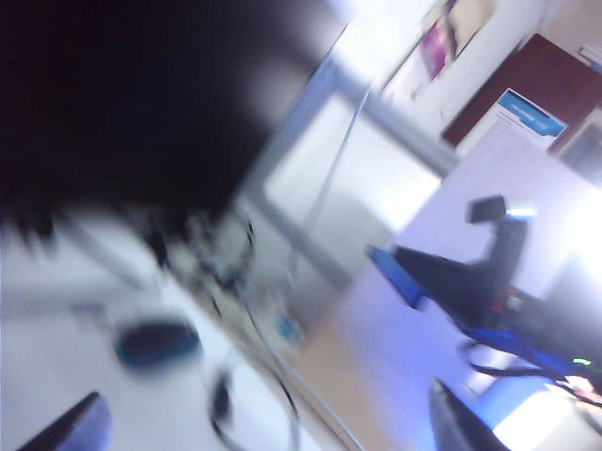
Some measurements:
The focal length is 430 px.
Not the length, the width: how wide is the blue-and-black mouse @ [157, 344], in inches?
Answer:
1.9
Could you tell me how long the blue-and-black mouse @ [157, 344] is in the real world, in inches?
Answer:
3.2
